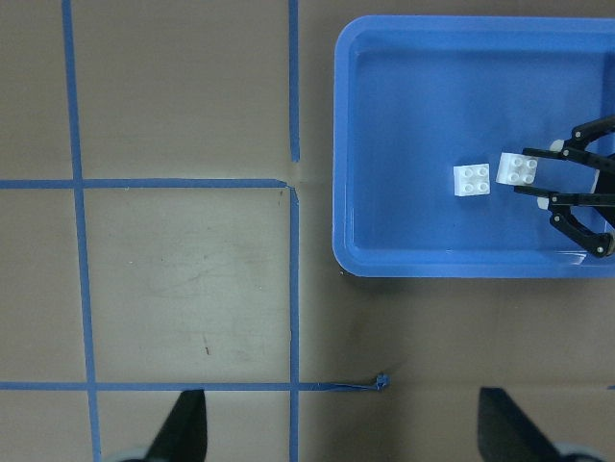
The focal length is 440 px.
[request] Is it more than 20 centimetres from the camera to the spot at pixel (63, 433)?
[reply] Yes
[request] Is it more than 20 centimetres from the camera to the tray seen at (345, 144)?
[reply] Yes
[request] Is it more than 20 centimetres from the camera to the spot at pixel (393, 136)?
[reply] Yes
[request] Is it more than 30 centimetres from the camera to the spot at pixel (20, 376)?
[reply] Yes
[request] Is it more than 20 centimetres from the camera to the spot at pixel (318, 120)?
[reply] Yes
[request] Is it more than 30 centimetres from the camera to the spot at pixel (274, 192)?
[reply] Yes
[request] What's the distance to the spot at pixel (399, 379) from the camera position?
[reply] Roughly 52.9 centimetres
